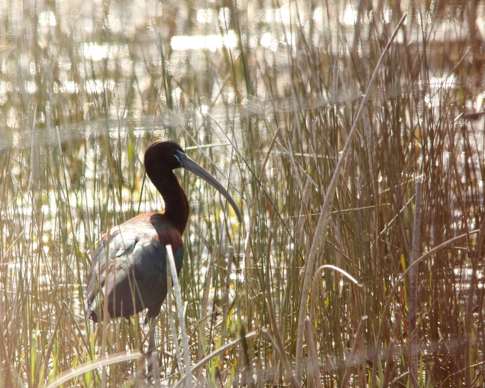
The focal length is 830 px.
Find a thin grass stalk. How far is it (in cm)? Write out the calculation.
Position in the image: (327, 207)
Edges: (298, 379), (402, 15)
Apparent size = sqrt((402 - 298)^2 + (379 - 15)^2) = 379 px
Real size ≈ 51.0 cm
Depth = focal length * real size / apparent size = 830 * 51.0 / 379 = 111.7 cm
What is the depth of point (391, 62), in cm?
137.0
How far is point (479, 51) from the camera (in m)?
1.40
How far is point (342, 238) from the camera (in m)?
1.44
